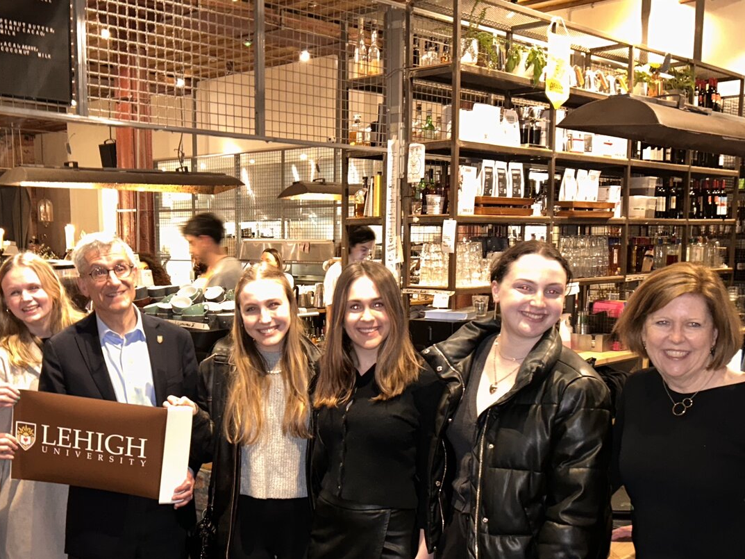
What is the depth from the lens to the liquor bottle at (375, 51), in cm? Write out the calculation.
Edges: (375, 28), (375, 75)
True size across the view ≈ 31.3 cm
Apparent size = 75 - 28 = 47 px
Focal length ≈ 750 px
Depth = focal length × true size / apparent size = 750 × 31.3 / 47 = 499.5 cm
